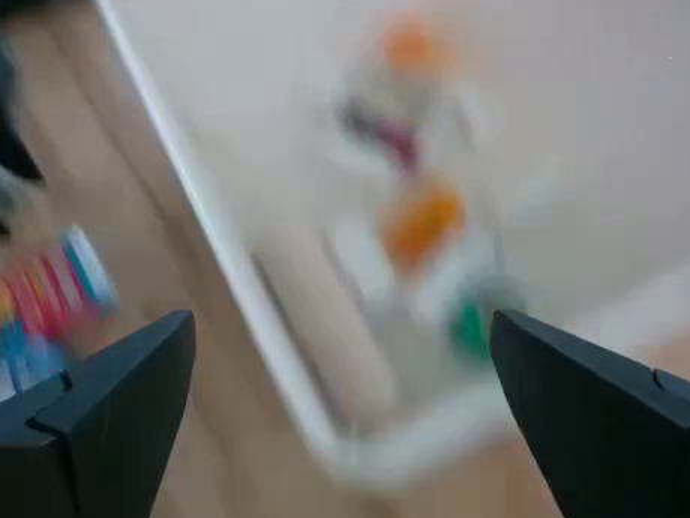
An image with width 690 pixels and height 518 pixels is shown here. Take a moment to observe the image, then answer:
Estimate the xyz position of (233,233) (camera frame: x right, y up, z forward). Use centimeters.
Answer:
(-10.0, 2.3, 42.6)

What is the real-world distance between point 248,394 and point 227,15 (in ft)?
1.081

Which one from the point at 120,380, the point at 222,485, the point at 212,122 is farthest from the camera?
the point at 212,122

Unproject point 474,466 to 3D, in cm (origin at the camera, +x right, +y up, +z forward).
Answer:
(9.2, -14.8, 35.6)

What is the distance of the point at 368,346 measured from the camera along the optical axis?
1.231 feet

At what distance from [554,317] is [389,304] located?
130 mm

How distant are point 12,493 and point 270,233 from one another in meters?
0.379

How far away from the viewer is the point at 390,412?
35.8 centimetres

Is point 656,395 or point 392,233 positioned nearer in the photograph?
point 656,395

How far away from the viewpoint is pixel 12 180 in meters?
0.449

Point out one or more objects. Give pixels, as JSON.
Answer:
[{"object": "bin", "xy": [612, 107]}]

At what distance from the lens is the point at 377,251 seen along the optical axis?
1.371 feet

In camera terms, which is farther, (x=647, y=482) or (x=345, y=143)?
(x=345, y=143)

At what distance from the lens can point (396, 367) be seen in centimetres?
37.9

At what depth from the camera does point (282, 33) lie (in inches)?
18.55

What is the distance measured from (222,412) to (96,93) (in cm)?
37.7

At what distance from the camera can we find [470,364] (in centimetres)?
38.1

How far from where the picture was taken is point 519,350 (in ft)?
0.322
